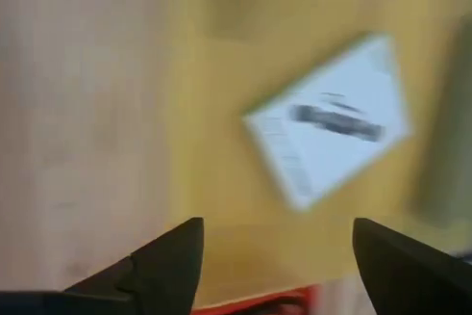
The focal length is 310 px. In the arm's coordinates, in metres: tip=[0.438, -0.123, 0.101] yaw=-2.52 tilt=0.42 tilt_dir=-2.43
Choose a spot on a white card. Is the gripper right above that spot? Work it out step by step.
White card: at (332, 118)
Going straight down, the gripper lands at: (197, 152)
Error right in the image ≈ 0.093 m
Error up in the image ≈ 0.021 m
Image right, in the arm's axes = (cos(yaw), sin(yaw)) = (cos(-2.52), sin(-2.52)) = (-0.813, -0.582)
Image up, in the arm's axes = (-sin(yaw), cos(yaw)) = (0.582, -0.813)
Move = error right · image right + error up · image up = 0.093 · (-0.813, -0.582) + 0.021 · (0.582, -0.813) = (-0.063, -0.071) m
Target = tip + move = (0.438, -0.123) + (-0.063, -0.071) = (0.375, -0.194) m
Length of the move = √((-0.063)² + (-0.071)²) = 0.095 m
Lined up (within 0.02 m)? 0.095 ≥ 0.02, so no
